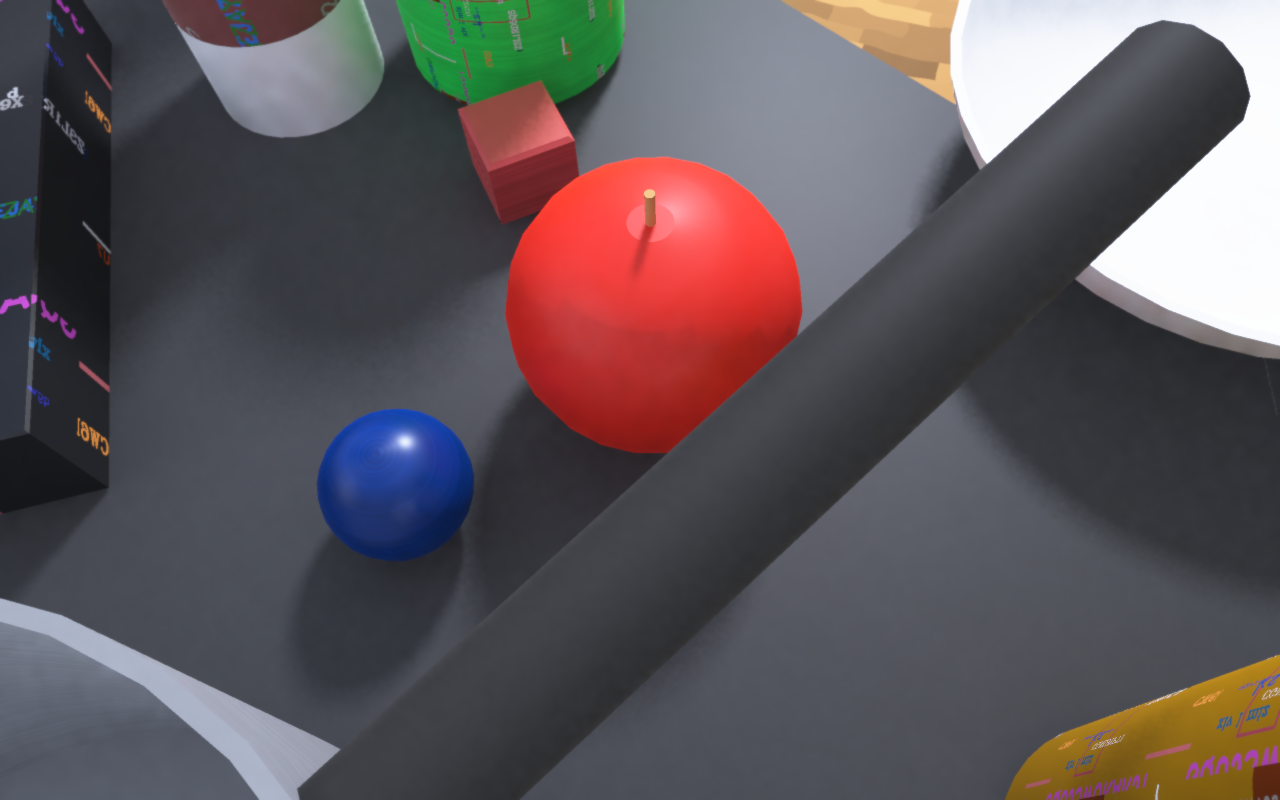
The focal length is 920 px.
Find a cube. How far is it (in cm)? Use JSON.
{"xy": [520, 149], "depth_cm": 28.3}
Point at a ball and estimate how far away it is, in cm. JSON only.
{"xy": [395, 484], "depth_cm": 22.3}
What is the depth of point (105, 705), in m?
0.20
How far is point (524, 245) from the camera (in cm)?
22.9
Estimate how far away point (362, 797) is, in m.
0.12
